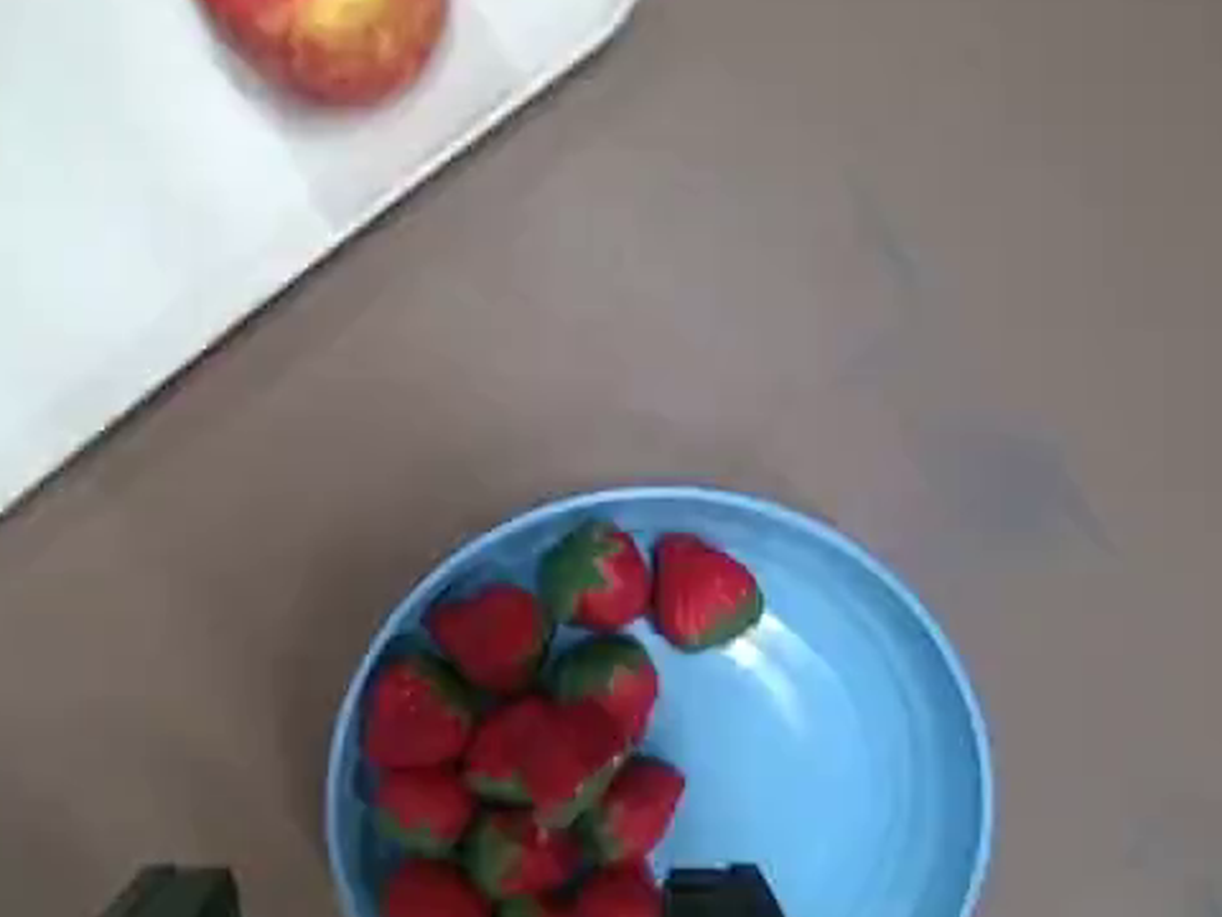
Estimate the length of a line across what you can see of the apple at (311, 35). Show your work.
Physical span ≈ 5.9 cm
Edge pixels: (220, 35), (441, 35)
Apparent span = 441 − 220 = 221 px
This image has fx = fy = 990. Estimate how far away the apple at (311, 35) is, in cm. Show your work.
Distance = focal length × physical span ÷ apparent span = 990 × 5.9 ÷ 221 = 26.4 cm
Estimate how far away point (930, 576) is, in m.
0.303
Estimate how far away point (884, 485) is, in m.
0.300
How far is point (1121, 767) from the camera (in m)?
0.311
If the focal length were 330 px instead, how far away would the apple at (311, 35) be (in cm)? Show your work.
Distance = focal length × physical span ÷ apparent span = 330 × 5.9 ÷ 221 = 8.8 cm
